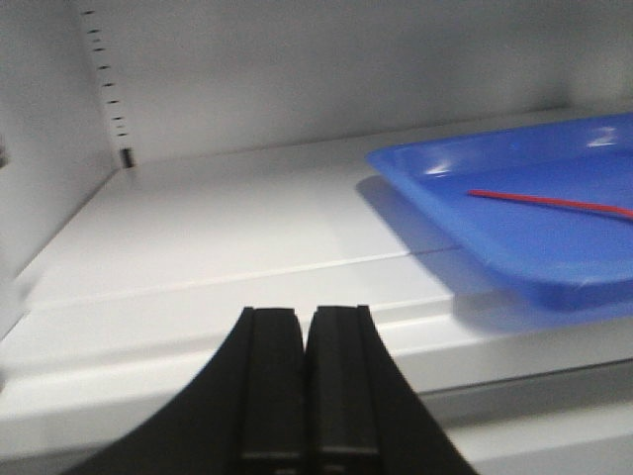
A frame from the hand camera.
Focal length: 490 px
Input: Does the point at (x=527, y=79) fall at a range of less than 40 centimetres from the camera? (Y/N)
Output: N
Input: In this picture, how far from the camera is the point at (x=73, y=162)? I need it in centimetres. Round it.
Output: Looks like 47 centimetres.
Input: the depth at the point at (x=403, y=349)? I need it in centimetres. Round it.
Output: 22 centimetres or so.
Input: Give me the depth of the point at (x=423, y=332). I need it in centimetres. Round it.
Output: Roughly 23 centimetres.
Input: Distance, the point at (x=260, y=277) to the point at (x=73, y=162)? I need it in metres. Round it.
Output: Estimated: 0.27 metres.
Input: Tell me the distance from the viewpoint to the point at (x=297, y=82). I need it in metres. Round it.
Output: The camera is 0.61 metres from the point at (x=297, y=82).
